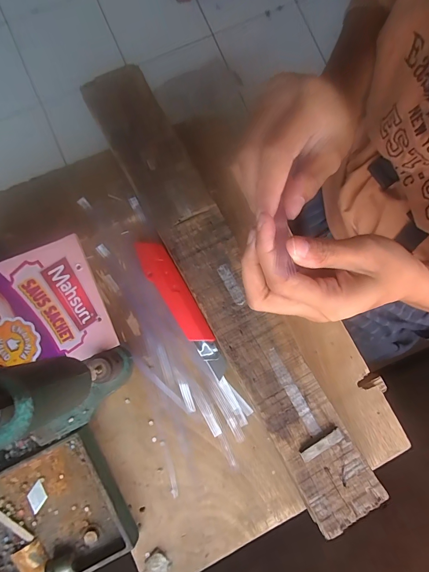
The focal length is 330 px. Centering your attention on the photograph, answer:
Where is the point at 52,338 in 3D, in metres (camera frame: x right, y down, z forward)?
(-0.161, 0.054, 0.336)

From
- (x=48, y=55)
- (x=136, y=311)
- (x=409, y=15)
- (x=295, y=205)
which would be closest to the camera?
(x=295, y=205)

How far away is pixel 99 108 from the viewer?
364 millimetres

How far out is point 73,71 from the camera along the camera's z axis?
1.308 m

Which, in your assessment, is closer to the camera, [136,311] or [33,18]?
[136,311]

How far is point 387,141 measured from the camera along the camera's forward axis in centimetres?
28.3

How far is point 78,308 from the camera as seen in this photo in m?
0.341

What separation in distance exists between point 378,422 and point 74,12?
1503 mm

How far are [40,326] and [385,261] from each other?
31.6cm

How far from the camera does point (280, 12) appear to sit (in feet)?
3.634

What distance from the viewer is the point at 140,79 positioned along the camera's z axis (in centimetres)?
37.1

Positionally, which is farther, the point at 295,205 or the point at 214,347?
the point at 214,347

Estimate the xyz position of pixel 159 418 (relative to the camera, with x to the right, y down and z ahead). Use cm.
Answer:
(-5.9, 14.5, 35.7)

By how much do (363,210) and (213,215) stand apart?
173 mm

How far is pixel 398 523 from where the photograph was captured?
1.340 ft

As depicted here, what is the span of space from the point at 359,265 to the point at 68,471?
34.3 cm

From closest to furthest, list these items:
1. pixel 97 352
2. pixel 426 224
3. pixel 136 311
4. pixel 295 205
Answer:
pixel 295 205
pixel 426 224
pixel 97 352
pixel 136 311

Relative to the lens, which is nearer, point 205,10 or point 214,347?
point 214,347

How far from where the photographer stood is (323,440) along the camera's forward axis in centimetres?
30.0

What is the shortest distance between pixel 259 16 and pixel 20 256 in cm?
117.7

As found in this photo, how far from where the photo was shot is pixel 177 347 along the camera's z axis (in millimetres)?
369

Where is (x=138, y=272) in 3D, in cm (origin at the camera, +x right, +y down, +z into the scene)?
(-8.6, -1.4, 38.3)

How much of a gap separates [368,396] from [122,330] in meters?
0.288
